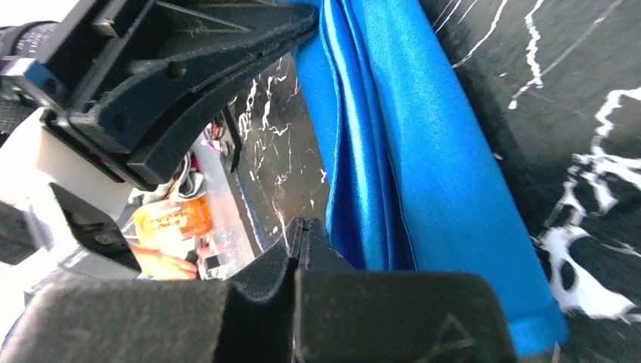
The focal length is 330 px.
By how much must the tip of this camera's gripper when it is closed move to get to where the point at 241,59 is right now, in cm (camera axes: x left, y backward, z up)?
(3.2, -1.2, 8.0)

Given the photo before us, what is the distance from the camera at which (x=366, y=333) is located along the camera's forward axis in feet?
0.10

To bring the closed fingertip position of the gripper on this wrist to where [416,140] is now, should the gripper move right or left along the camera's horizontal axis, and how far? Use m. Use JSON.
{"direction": "right", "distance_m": 0.043}

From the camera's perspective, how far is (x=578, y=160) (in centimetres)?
9.1

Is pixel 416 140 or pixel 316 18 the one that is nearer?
pixel 416 140

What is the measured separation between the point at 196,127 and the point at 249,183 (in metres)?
0.23

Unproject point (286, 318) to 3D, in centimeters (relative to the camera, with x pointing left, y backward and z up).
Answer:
(0.5, -5.0, -2.0)

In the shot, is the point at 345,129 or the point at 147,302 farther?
the point at 345,129

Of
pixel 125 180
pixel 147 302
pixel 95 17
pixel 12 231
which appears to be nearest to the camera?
pixel 147 302

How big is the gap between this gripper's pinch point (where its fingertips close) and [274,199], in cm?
17.7

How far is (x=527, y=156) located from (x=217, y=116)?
0.40 m

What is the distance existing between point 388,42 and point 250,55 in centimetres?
7.1

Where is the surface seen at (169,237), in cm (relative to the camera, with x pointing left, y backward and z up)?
(33.3, -71.7, -11.5)

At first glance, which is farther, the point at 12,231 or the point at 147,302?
the point at 12,231

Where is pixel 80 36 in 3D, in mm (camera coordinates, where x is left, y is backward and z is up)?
(104, -140, 64)

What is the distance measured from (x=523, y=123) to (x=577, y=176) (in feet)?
0.07

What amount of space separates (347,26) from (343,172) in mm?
67

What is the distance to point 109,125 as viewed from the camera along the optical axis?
130 mm

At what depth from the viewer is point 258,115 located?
1.025 feet

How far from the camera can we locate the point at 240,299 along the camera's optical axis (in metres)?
0.04

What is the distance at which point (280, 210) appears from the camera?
12.39 inches

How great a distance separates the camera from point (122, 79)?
0.468ft

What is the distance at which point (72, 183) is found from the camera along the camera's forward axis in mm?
145

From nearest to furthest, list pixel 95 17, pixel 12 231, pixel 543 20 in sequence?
pixel 543 20 → pixel 12 231 → pixel 95 17

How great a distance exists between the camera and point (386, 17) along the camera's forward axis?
12.7 centimetres

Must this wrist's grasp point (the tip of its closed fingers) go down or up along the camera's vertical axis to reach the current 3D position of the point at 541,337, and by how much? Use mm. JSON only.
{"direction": "down", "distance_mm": 26}

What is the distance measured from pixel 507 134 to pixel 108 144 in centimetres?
15.5
